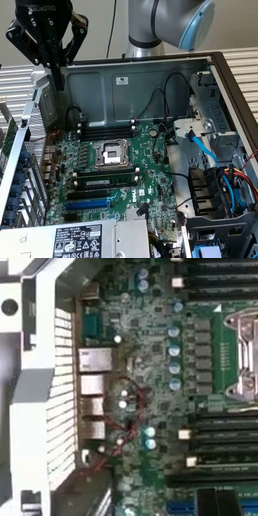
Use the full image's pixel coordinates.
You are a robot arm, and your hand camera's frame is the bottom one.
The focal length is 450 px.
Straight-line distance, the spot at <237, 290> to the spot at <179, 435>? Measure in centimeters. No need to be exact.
Straight line: 12 cm.
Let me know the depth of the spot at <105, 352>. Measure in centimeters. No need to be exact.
Roughly 33 cm.
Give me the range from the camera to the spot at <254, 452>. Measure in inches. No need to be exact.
Roughly 14 in from the viewpoint.
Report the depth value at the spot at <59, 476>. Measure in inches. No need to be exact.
12 in.
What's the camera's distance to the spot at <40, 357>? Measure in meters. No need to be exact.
Approximately 0.23 m.
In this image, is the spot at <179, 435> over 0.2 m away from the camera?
yes
